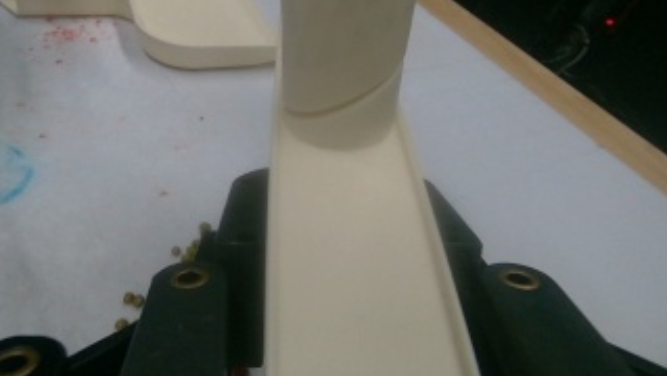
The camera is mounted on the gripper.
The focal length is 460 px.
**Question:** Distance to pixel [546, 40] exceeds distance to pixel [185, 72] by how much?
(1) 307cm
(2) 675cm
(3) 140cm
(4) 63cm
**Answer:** 3

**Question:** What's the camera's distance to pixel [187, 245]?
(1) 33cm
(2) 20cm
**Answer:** 2

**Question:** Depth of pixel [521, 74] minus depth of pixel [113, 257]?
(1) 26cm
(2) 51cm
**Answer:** 1

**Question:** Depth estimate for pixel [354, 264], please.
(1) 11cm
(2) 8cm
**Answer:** 2

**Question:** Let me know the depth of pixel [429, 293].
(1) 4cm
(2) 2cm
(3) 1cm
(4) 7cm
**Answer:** 4

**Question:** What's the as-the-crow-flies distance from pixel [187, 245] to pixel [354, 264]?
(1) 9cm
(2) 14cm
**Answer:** 2

